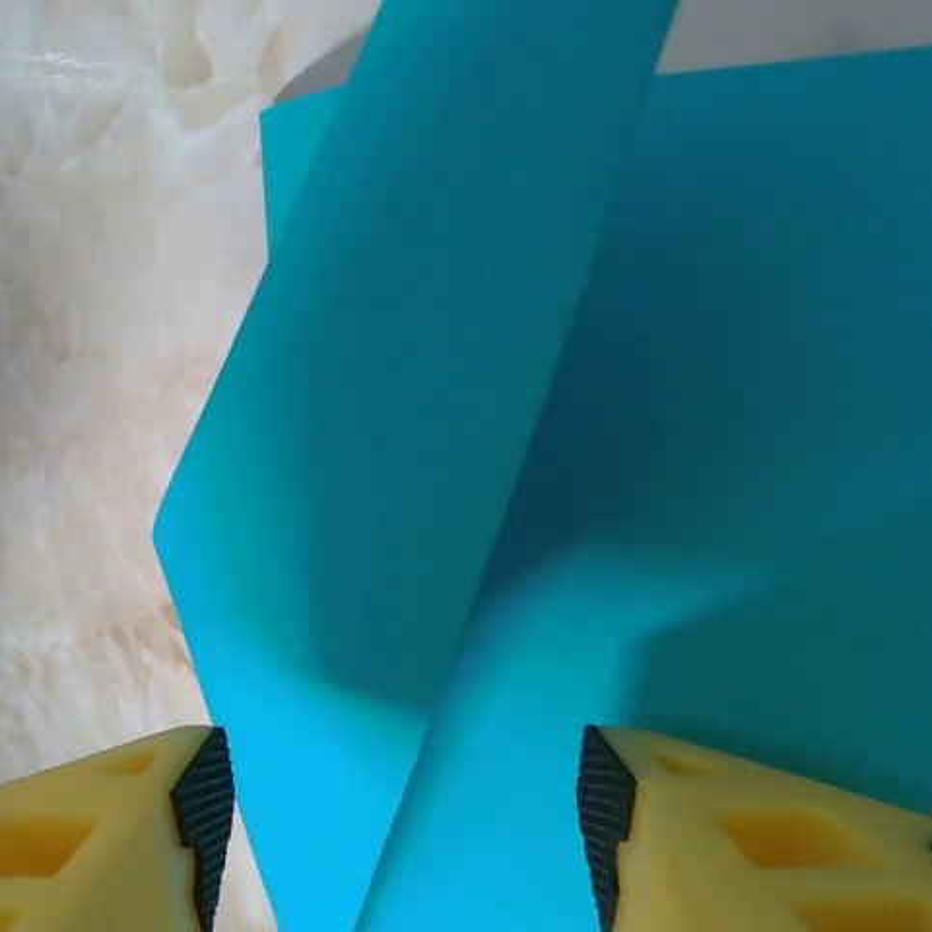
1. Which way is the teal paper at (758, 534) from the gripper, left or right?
right
